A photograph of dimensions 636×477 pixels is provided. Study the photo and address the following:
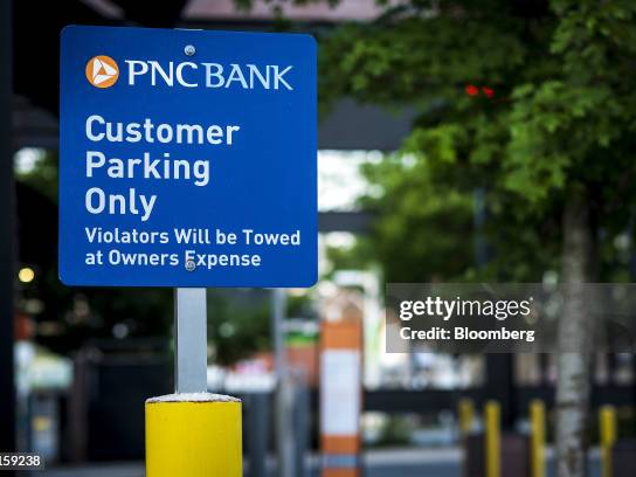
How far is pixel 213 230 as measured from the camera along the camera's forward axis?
15.6 ft

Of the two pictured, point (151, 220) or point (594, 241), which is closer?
point (151, 220)

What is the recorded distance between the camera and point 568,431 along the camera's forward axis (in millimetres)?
10534

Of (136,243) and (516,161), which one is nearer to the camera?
(136,243)

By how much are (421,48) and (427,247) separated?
940 inches

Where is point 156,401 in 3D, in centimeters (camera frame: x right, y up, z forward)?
(-54, -54, 463)

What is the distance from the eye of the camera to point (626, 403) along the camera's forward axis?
78.0ft

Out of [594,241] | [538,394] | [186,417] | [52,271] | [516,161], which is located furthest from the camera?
[538,394]

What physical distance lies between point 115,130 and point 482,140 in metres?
4.93

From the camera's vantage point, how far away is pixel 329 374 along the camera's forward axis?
47.9 feet

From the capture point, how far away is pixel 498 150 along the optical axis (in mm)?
9270

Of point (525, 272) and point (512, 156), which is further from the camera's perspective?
point (525, 272)

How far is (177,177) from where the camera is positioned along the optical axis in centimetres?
474

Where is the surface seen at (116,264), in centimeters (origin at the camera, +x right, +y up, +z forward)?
(-68, -9, 466)

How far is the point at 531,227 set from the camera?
11082mm

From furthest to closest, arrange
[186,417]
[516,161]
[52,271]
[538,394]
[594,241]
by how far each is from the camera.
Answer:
[538,394], [52,271], [594,241], [516,161], [186,417]

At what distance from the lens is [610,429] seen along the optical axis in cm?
1522

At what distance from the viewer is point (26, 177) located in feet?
77.7

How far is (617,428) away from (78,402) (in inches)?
374

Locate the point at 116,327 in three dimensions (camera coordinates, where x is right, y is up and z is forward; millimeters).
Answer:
(-3348, -1485, 23087)

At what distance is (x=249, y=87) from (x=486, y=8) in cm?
498

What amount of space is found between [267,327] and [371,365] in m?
7.49

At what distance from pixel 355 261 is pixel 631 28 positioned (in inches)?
1203
